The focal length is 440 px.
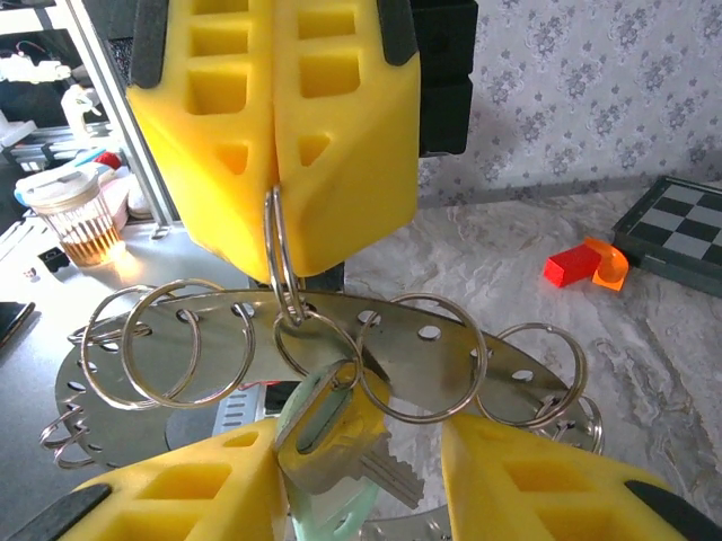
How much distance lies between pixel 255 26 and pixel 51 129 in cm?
132.0

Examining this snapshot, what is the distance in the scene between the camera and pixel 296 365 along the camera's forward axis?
0.104m

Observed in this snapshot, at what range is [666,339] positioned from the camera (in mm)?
460

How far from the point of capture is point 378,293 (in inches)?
21.96

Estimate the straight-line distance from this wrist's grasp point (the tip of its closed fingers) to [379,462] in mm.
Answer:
6

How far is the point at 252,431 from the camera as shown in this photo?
0.083m

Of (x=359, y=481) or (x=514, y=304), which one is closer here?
(x=359, y=481)

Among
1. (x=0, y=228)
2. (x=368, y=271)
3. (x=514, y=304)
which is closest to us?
(x=514, y=304)

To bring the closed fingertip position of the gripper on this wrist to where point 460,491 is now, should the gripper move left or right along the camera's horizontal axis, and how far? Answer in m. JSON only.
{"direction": "right", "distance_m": 0.017}

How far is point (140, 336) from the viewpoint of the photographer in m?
0.107

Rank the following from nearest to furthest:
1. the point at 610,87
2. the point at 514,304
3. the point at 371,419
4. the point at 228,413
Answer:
the point at 371,419
the point at 228,413
the point at 514,304
the point at 610,87

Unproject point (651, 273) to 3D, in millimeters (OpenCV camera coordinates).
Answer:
(357, 3, 540)

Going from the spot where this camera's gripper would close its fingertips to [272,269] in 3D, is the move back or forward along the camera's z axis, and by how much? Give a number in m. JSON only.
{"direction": "back", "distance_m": 0.024}

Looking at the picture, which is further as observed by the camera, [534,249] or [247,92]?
[534,249]

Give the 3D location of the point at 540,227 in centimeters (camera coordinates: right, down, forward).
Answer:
(25.9, -6.4, 63.8)

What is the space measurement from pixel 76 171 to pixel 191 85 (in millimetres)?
651

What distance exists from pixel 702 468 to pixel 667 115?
56.1 cm

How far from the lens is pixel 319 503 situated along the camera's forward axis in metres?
0.091

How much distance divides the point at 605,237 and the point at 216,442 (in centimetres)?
64.7

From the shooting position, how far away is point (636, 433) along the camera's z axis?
15.14 inches

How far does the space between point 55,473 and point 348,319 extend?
1.473ft

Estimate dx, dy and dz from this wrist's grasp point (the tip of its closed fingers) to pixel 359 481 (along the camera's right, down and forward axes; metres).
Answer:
(-0.002, 0.011, 0.002)

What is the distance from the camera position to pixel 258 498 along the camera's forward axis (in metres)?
0.070

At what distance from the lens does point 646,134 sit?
0.705m

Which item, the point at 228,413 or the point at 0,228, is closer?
the point at 228,413

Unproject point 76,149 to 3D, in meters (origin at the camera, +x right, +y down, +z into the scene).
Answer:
(-0.644, -0.274, 0.981)

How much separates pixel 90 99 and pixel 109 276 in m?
0.598
